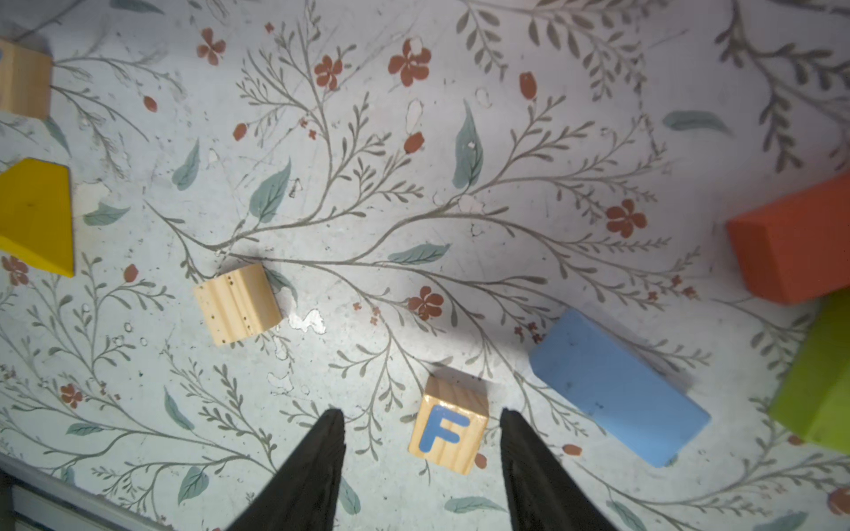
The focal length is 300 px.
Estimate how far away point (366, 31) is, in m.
0.123
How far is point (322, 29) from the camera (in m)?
0.126
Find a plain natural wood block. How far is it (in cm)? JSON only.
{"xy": [237, 301], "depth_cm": 13.8}
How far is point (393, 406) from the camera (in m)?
0.150
